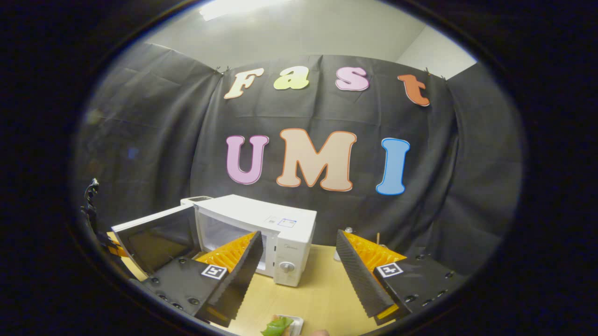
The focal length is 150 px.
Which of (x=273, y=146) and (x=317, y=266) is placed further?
(x=273, y=146)

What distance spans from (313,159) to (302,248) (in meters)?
0.471

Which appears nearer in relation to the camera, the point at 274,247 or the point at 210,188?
the point at 274,247

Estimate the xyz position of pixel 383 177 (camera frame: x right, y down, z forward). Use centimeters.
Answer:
(39.5, 3.5, 63.6)

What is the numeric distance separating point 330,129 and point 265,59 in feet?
2.698

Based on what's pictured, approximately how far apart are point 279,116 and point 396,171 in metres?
0.672

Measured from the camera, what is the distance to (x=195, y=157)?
2.787ft

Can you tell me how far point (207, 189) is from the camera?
0.818m

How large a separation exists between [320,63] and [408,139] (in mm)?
713

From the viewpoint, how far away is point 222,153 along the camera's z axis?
31.45 inches

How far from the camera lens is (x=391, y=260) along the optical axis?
0.244 ft

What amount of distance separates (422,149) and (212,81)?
1.525 meters

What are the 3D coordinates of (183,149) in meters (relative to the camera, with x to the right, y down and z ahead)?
(-0.769, -0.164, 0.759)

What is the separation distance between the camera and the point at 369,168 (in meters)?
0.651

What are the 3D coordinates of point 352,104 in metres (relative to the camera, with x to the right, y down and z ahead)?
(0.266, -0.387, 0.664)

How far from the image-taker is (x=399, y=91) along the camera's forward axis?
59.2cm

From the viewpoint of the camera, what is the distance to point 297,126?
2.363 ft

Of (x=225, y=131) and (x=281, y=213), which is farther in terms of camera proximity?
(x=225, y=131)

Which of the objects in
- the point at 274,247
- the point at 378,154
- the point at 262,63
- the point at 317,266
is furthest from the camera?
the point at 262,63

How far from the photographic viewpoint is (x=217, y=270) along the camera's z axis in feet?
0.195

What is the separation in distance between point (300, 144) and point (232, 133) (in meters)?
0.420

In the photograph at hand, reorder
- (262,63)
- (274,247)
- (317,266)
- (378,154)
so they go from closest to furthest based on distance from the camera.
1. (274,247)
2. (317,266)
3. (378,154)
4. (262,63)

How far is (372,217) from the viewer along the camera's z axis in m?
0.649
